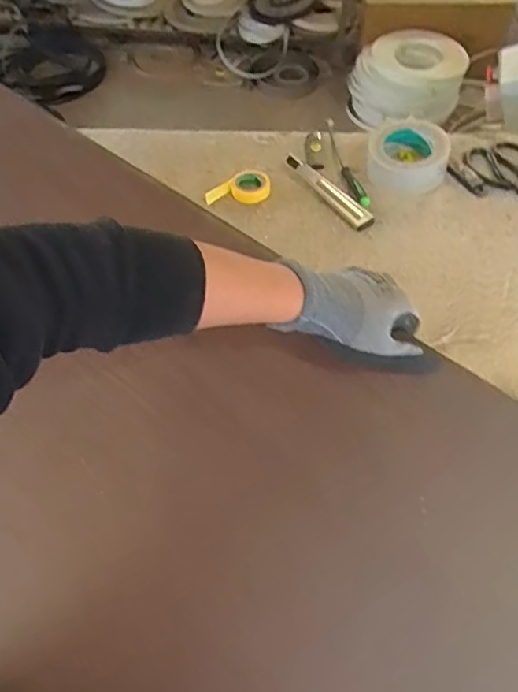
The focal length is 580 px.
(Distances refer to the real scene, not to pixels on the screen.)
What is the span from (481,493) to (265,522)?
221mm

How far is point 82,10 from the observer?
2.499 m

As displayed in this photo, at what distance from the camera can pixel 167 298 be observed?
39.7 cm

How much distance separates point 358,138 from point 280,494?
2.031 ft

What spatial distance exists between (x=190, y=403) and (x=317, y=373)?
0.132m

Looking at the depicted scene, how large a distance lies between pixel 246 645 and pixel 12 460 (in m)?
0.301

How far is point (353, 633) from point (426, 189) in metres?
0.622

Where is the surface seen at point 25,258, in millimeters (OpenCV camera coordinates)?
(-139, -52, 348)

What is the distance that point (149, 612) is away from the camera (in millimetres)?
558

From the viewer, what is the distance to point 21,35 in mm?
2417

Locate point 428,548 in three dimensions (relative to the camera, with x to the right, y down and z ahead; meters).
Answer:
(0.177, 0.212, 0.599)

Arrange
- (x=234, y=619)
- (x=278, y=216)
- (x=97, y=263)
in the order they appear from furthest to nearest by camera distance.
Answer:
1. (x=278, y=216)
2. (x=234, y=619)
3. (x=97, y=263)

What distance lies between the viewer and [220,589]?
573mm

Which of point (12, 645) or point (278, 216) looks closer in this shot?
point (12, 645)

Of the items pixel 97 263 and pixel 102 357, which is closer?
pixel 97 263

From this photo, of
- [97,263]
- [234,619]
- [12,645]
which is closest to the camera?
[97,263]

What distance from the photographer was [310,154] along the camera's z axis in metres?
0.924

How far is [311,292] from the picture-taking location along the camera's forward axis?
491 millimetres

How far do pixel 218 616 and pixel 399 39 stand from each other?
2.486 metres

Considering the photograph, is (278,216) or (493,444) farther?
(278,216)

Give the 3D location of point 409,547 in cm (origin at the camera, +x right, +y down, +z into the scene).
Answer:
(15.8, 21.1, 59.9)

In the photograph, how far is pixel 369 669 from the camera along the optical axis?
0.586m

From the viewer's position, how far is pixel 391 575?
1.972 feet
